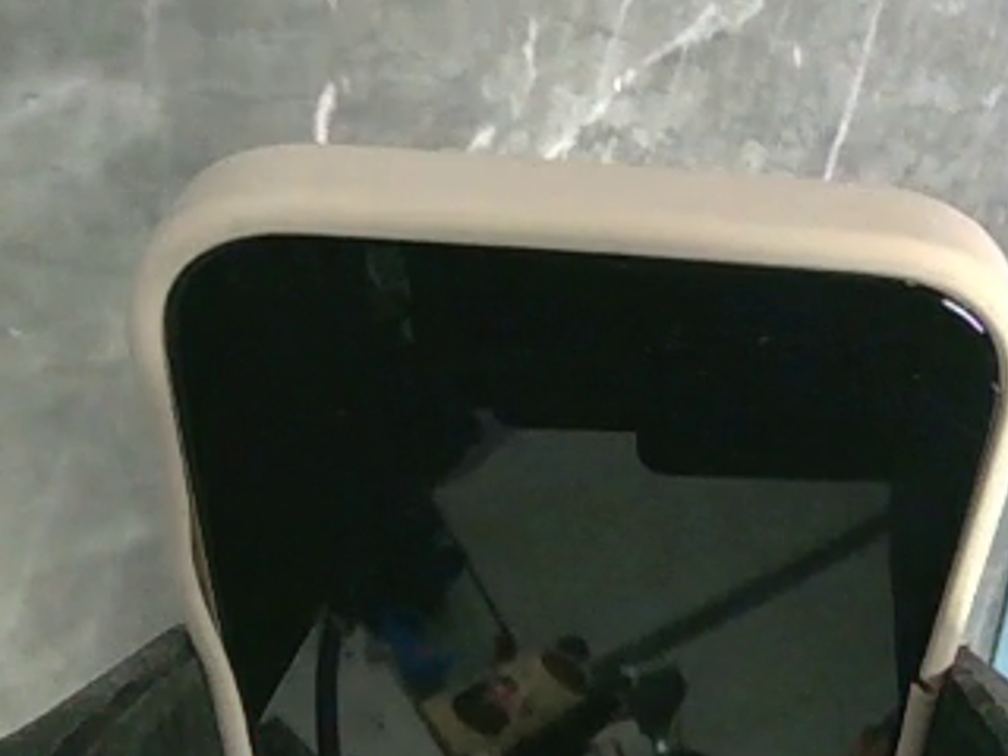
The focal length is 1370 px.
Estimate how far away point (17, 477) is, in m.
0.204
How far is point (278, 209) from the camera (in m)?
0.105
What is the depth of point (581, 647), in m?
0.132
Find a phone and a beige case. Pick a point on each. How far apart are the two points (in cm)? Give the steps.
Phone: pixel (593, 414), depth ~ 11.6 cm
Beige case: pixel (278, 193), depth ~ 10.5 cm
Gap across the image ~ 2.9 cm
Depth gap = 11.6 - 10.5 = 1.1 cm
Straight-line distance = sqrt(gap across the image**2 + depth gap**2) = sqrt(2.9**2 + 1.1**2) = 3.1 cm
